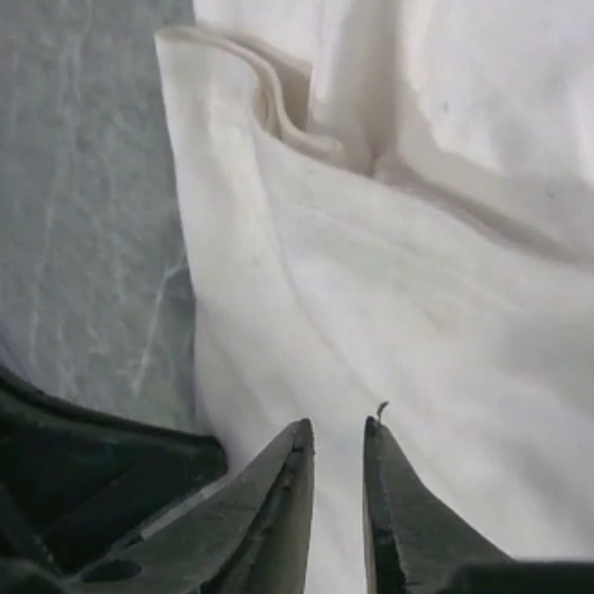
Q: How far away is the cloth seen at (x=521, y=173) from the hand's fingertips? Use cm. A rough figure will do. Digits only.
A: 8
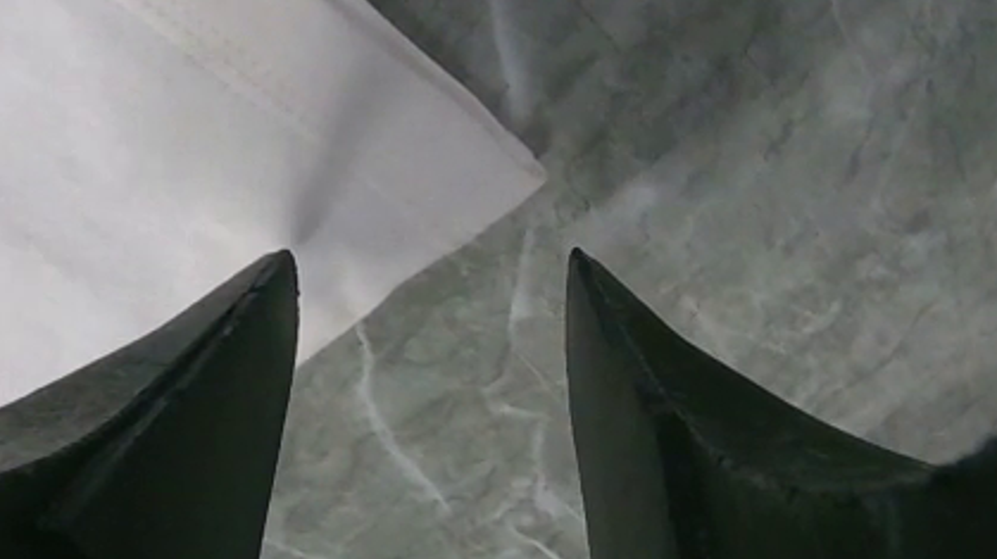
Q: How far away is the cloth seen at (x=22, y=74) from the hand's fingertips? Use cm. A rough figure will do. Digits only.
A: 7
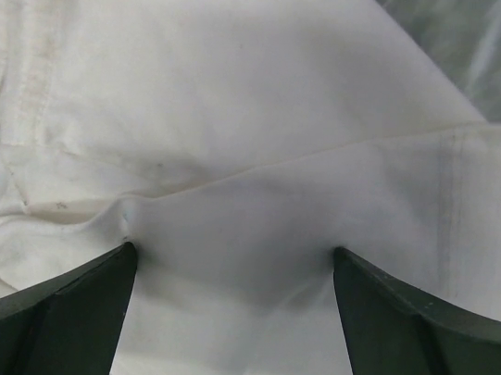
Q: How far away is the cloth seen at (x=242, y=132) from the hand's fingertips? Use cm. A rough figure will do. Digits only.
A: 5
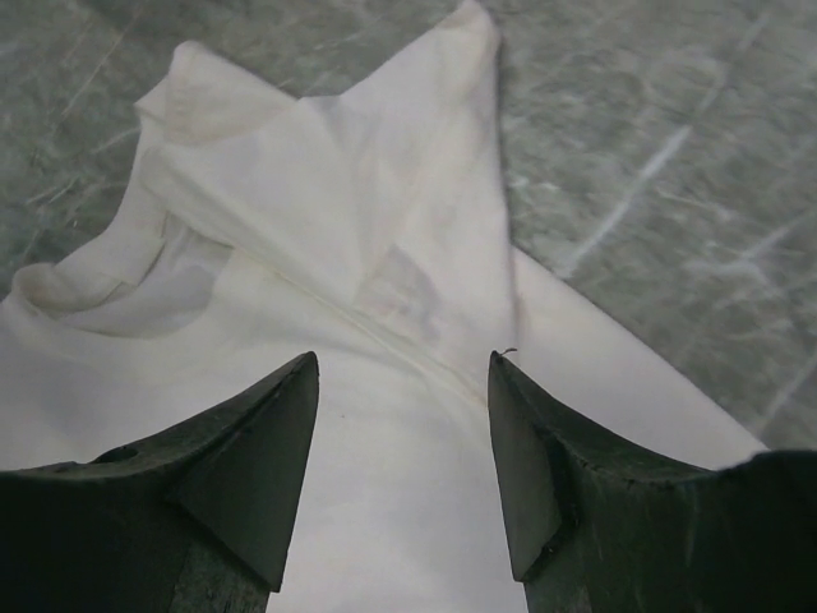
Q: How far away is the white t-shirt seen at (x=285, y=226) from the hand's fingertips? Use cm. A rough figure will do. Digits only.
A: 13
